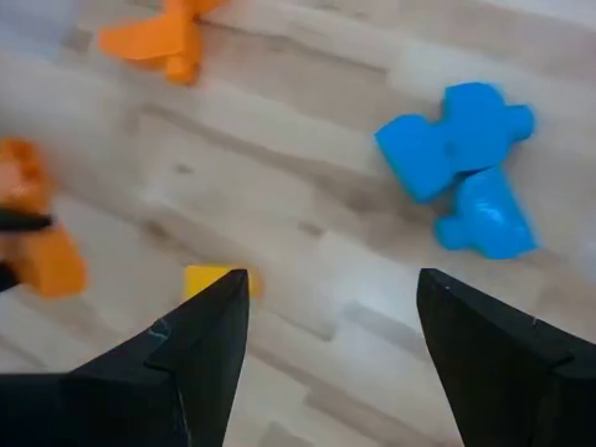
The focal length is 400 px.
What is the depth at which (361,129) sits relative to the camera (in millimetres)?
344

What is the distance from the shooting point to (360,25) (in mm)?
346

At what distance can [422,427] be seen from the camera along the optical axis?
0.324m

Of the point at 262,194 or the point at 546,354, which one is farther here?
the point at 262,194

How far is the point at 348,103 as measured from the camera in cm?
34.8

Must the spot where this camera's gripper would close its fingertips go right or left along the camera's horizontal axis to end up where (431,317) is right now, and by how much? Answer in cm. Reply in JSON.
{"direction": "right", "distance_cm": 2.0}

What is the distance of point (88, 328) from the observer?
0.428 m

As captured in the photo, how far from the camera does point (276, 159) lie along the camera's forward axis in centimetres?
36.7

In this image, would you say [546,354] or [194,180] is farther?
[194,180]

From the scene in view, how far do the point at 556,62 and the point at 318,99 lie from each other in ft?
0.615

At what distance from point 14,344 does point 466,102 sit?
1.718 feet

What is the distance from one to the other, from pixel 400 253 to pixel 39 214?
28.5 cm

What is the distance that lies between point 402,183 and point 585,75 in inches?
6.14

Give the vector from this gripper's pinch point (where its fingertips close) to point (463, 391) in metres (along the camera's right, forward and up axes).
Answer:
(0.022, -0.025, -0.018)

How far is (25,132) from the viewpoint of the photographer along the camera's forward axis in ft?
1.512

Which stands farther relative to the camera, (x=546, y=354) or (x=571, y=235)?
(x=571, y=235)

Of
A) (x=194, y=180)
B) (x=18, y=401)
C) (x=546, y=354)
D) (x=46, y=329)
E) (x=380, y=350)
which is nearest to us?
(x=18, y=401)

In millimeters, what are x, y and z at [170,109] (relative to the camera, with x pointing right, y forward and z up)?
(-126, 403, 113)

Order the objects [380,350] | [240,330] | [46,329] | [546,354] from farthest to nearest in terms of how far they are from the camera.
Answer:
[46,329] → [380,350] → [240,330] → [546,354]

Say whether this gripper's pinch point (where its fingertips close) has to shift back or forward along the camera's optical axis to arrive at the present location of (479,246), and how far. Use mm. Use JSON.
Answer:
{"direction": "forward", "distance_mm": 176}

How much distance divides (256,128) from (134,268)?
0.188 metres

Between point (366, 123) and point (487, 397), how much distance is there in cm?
29.3

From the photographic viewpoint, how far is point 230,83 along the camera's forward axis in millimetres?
383

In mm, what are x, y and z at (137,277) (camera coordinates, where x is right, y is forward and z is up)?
(-162, 410, -54)

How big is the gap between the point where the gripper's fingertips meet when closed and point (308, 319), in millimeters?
255

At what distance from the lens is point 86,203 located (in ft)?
1.418

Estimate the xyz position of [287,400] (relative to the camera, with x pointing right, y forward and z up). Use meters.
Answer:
(-0.009, 0.359, -0.157)
